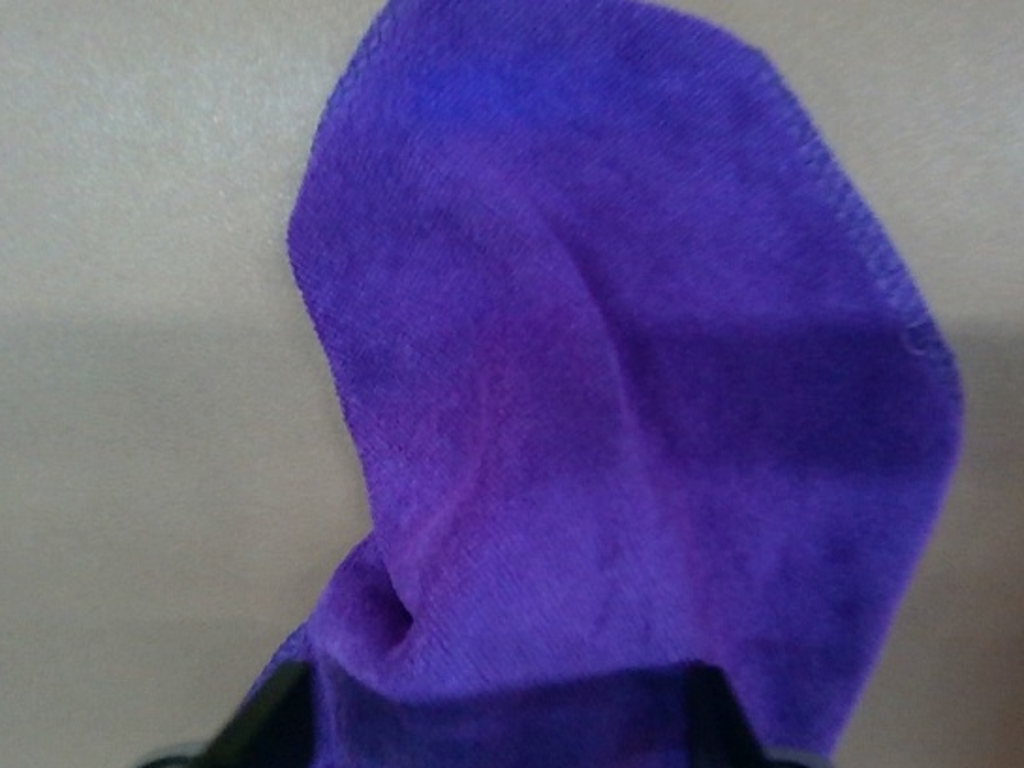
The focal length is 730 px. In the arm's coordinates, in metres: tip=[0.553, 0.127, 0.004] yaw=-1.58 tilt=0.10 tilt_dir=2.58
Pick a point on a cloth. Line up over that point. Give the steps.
Cloth: at (645, 368)
Going straight down, the gripper lands at: (507, 688)
Gap right in the picture: about 0.030 m
Gap up in the picture: about 0.072 m
Picture right, in the arm's axes = (cos(yaw), sin(yaw)) = (cos(-1.58), sin(-1.58)) = (-0.009, -1.000)
Picture up, in the arm's axes = (-sin(yaw), cos(yaw)) = (1.000, -0.009)
Move = gap right * picture right + gap up * picture up = 0.030 * (-0.009, -1.000) + 0.072 * (1.000, -0.009) = (0.072, -0.031) m
New position = tip + move = (0.553, 0.127) + (0.072, -0.031) = (0.625, 0.096) m
Distance to move = sqrt(0.072^2 + (-0.031)^2) = 0.078 m
Lined up already (within 0.02 m)? 0.078 >= 0.02, so no
